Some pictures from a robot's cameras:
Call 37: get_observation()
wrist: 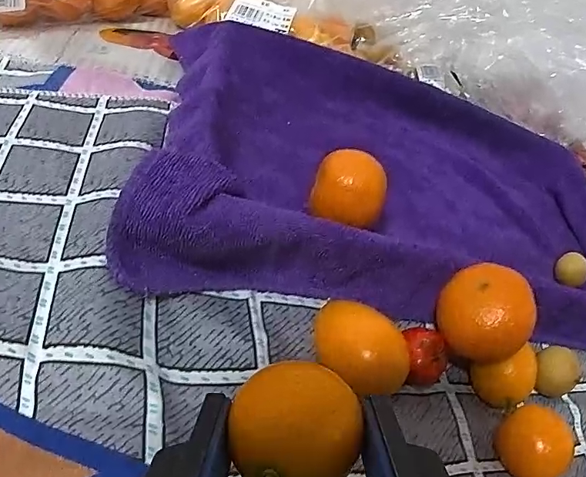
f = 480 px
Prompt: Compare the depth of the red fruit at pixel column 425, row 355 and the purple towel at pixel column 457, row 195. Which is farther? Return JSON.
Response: {"result": "purple towel"}

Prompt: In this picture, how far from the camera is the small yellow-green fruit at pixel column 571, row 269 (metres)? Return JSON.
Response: {"result_m": 0.270}

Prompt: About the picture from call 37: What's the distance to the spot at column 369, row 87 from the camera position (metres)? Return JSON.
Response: {"result_m": 0.341}

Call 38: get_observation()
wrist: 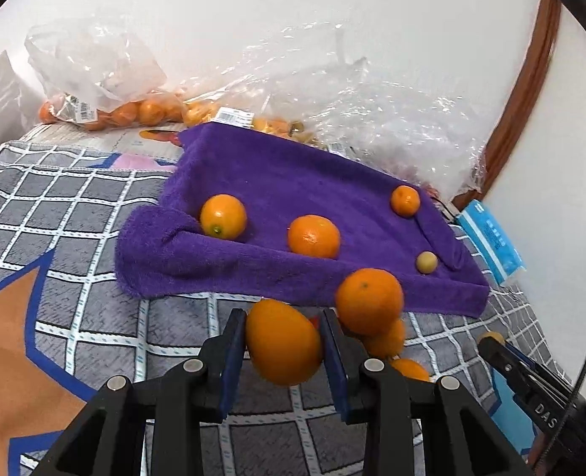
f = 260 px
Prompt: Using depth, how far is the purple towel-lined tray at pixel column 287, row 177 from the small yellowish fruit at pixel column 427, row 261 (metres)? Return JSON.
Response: {"result_m": 0.182}

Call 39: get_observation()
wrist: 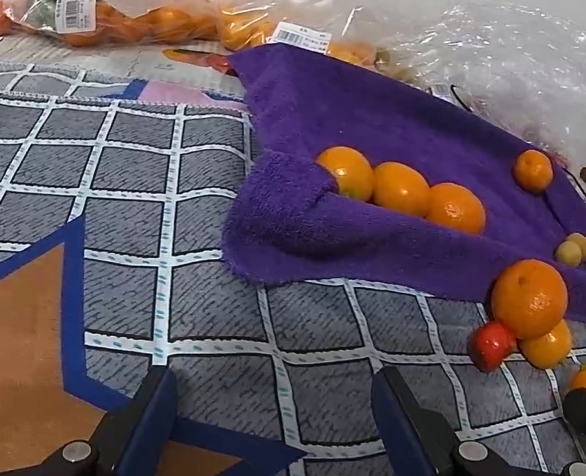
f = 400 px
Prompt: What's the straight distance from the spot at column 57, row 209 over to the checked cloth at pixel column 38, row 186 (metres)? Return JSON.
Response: {"result_m": 0.020}

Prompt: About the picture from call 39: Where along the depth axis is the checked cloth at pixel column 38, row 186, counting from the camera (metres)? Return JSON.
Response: {"result_m": 0.156}

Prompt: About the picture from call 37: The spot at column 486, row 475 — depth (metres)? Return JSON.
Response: {"result_m": 0.160}

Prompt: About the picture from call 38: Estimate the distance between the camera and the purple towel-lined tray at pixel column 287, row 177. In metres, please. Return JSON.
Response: {"result_m": 0.297}

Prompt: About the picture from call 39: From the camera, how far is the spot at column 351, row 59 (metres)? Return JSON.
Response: {"result_m": 0.349}

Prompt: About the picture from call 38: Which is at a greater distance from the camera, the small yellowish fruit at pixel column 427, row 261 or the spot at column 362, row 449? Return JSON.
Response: {"result": "small yellowish fruit at pixel column 427, row 261"}

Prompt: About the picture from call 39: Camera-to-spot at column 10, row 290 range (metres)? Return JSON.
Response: {"result_m": 0.114}

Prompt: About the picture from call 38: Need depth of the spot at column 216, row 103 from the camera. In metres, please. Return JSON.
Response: {"result_m": 0.325}

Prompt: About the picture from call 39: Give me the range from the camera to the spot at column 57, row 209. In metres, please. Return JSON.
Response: {"result_m": 0.151}

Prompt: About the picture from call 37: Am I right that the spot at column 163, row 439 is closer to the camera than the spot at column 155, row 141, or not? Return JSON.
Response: {"result": true}

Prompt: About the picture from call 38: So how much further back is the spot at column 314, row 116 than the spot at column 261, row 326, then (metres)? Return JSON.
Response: {"result_m": 0.264}

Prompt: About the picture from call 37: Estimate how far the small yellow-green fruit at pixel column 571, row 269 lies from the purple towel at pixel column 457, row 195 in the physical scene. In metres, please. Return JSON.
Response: {"result_m": 0.091}

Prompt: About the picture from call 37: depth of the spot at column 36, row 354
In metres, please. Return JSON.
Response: {"result_m": 0.135}

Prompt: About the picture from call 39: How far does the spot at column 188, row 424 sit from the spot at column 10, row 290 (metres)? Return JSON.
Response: {"result_m": 0.079}

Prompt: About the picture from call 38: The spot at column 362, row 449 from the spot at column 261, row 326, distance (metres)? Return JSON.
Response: {"result_m": 0.094}

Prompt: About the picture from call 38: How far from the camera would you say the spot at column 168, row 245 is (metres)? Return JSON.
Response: {"result_m": 0.121}

